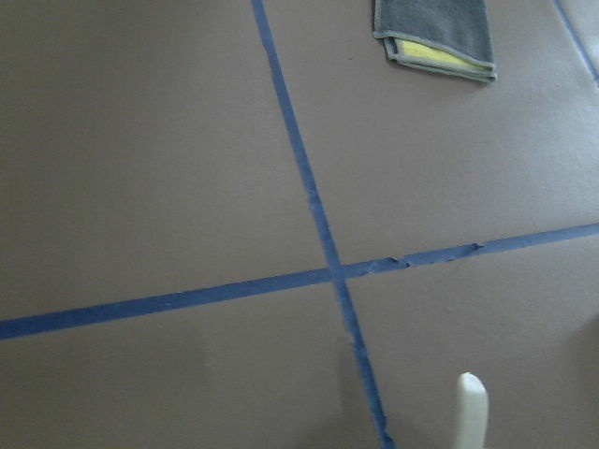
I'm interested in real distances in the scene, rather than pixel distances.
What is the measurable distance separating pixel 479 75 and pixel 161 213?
0.33 metres

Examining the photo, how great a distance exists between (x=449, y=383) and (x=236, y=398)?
148mm

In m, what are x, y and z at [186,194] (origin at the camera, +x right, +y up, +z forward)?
(-0.076, 0.022, 0.291)

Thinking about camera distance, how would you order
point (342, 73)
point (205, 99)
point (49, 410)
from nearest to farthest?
point (49, 410) < point (205, 99) < point (342, 73)

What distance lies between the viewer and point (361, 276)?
310 millimetres

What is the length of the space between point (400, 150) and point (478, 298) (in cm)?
13.4

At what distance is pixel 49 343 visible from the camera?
0.771ft

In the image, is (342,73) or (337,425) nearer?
(337,425)

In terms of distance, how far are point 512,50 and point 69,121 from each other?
1.432 ft

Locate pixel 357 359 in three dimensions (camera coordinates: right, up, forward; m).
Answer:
(0.038, -0.087, 0.286)

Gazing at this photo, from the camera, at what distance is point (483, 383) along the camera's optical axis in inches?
12.16

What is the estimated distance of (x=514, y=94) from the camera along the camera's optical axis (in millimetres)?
439

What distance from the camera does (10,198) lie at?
0.837ft

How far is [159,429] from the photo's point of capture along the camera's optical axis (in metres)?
0.24

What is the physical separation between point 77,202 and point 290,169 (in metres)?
0.14

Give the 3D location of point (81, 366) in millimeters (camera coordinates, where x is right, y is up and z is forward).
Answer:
(-118, -76, 236)

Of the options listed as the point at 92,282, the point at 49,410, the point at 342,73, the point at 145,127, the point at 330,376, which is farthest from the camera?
the point at 342,73

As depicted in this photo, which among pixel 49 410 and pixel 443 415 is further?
pixel 443 415

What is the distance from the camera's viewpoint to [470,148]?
1.283 feet

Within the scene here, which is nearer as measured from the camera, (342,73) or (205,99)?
(205,99)

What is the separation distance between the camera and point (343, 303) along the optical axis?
11.72 inches

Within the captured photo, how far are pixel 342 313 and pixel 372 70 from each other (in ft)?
0.73

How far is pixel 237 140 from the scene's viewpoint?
1.043 feet
